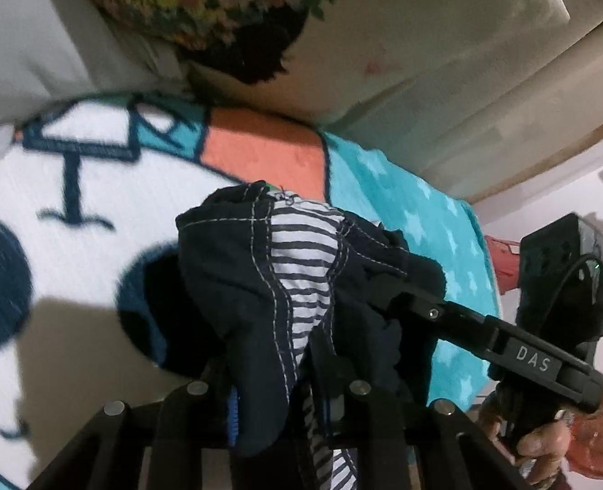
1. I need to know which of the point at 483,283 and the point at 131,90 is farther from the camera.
the point at 483,283
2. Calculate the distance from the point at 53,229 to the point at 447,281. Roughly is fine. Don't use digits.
forty-seven centimetres
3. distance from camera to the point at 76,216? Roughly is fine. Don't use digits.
thirteen centimetres
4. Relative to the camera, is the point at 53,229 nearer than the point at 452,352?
yes
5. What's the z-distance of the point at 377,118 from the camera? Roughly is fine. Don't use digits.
thirty-four centimetres
